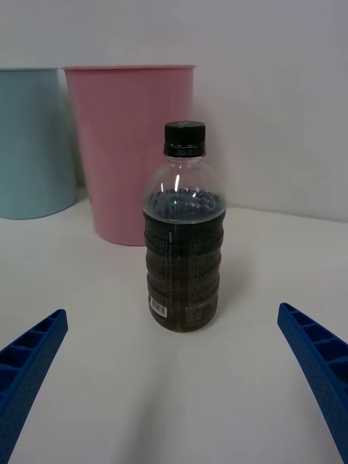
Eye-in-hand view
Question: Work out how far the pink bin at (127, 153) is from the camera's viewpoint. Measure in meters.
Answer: approximately 0.340 meters

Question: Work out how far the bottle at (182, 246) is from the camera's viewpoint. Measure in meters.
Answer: approximately 0.219 meters

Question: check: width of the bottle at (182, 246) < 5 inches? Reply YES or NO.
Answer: YES

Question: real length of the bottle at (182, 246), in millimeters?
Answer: approximately 185 millimeters

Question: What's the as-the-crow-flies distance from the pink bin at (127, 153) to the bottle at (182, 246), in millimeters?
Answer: approximately 172 millimeters

